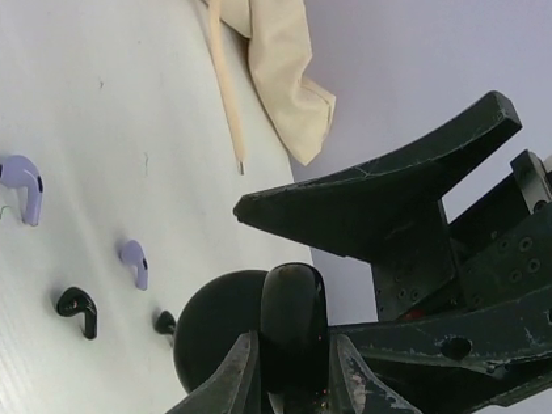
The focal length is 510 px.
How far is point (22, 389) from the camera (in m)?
0.227
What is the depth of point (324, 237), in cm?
24.2
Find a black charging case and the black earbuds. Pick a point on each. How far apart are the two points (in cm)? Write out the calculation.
Black charging case: at (293, 315), depth ≈ 14.0 cm
Black earbuds: at (78, 309), depth ≈ 25.7 cm
Difference in the image plane ≈ 11.1 cm
Depth difference = 25.7 - 14.0 = 11.7 cm
Straight-line distance = sqrt(difference in the image plane^2 + depth difference^2) = sqrt(11.1^2 + 11.7^2) = 16.1 cm
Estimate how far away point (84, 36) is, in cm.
30.5
